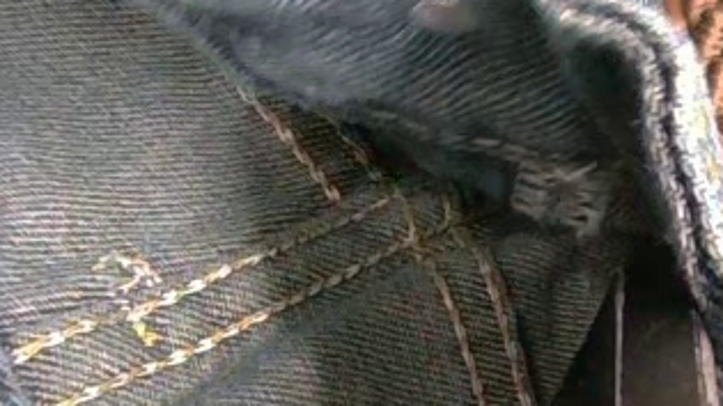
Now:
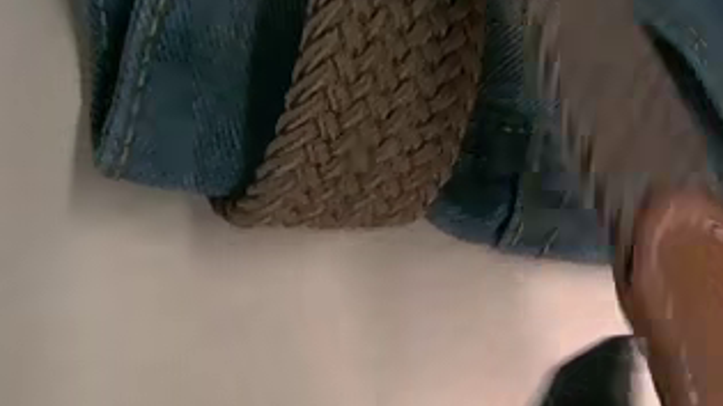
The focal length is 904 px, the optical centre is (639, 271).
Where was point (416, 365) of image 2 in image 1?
out of view
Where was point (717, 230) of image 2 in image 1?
moved
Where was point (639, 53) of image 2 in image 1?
moved
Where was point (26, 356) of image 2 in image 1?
out of view
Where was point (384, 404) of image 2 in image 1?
out of view
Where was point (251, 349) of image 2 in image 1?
out of view
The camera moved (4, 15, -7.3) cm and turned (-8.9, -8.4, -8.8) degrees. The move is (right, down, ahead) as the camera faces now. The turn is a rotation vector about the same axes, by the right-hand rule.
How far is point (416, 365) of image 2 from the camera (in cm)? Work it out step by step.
Same point in image 1: out of view, so can't triangulate
Depth by eye ~ 16.5 cm
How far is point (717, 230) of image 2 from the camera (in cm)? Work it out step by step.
Same point in image 1: it moved, so can't triangulate
Depth by eye ~ 9.2 cm
